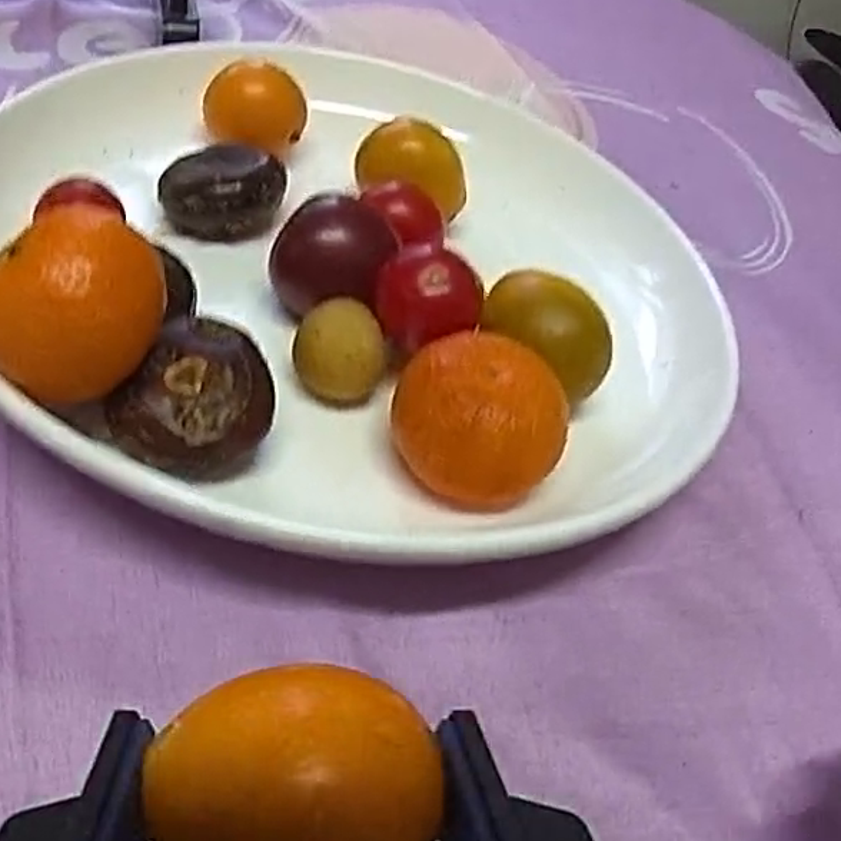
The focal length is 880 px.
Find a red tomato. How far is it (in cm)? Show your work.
Position in the image: (426, 292)
Edges: (376, 315), (475, 273)
Size in the image = √((475 - 376)² + (315 - 273)²) = 108 px
Physical size ≈ 2.9 cm
Distance = focal length · physical size / size in the image = 880 · 2.9 / 108 = 23.6 cm
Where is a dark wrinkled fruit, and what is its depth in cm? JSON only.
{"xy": [219, 196], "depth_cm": 26.4}
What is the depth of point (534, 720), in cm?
19.9
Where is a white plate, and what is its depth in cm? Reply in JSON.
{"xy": [322, 487], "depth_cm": 22.1}
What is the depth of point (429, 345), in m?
0.225
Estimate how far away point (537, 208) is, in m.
0.317
